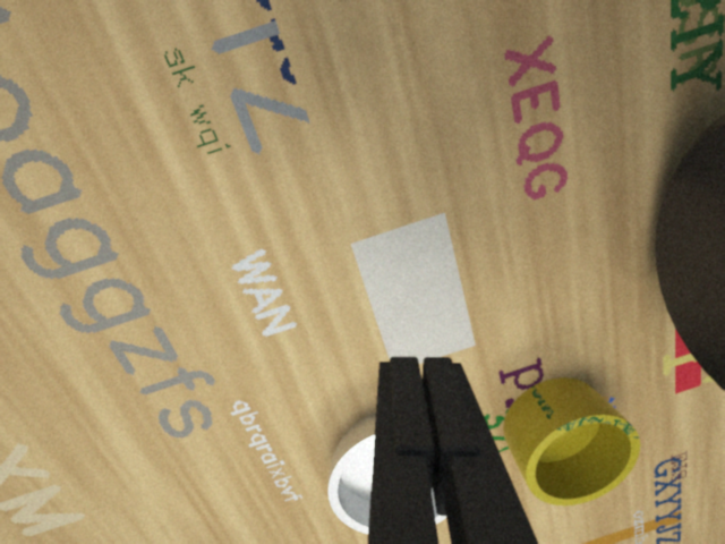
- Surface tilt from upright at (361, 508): 12 deg
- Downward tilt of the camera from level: 65 deg
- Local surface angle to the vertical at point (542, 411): 3 deg
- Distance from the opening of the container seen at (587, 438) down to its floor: 1.6 cm
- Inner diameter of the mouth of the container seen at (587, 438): 3.4 cm
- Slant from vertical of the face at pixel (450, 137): 90 deg
